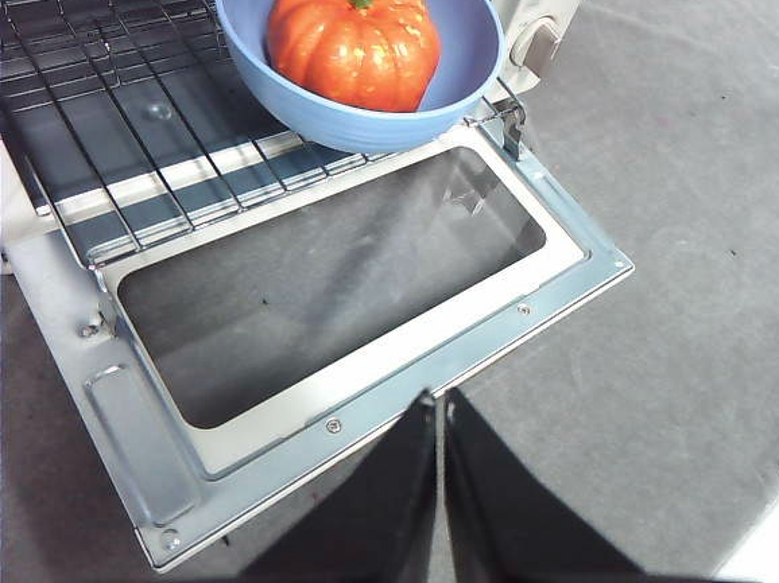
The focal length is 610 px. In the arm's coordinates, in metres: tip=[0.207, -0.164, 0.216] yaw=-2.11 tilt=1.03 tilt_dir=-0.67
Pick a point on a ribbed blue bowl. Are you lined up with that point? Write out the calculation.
Ribbed blue bowl: pixel (458, 19)
Where the gripper would land if it went straight down: (351, 573)
Offset right in the image ≈ 0.025 m
Offset up in the image ≈ 0.258 m
Image right, in the arm's axes = (cos(yaw), sin(yaw)) = (cos(-2.11), sin(-2.11)) = (-0.513, -0.858)
Image up, in the arm's axes = (-sin(yaw), cos(yaw)) = (0.858, -0.513)
Move = offset right · image right + offset up · image up = 0.025 · (-0.513, -0.858) + 0.258 · (0.858, -0.513) = (0.209, -0.154) m
Target = tip + move = (0.207, -0.164) + (0.209, -0.154) = (0.416, -0.318) m
Distance to move = √(0.209² + (-0.154)²) = 0.260 m
Lined up (within 0.02 m)? 0.260 ≥ 0.02, so no
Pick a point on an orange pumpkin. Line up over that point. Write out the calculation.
Orange pumpkin: pixel (353, 38)
Where the gripper would land if it went straight down: (351, 573)
Offset right in the image ≈ -0.030 m
Offset up in the image ≈ 0.202 m
Image right, in the arm's axes = (cos(yaw), sin(yaw)) = (cos(-2.11), sin(-2.11)) = (-0.513, -0.858)
Image up, in the arm's axes = (-sin(yaw), cos(yaw)) = (0.858, -0.513)
Move = offset right · image right + offset up · image up = -0.030 · (-0.513, -0.858) + 0.202 · (0.858, -0.513) = (0.189, -0.078) m
Target = tip + move = (0.207, -0.164) + (0.189, -0.078) = (0.396, -0.242) m
Distance to move = √(0.189² + (-0.078)²) = 0.204 m
Already lined up (within 0.02 m)? 0.204 ≥ 0.02, so no
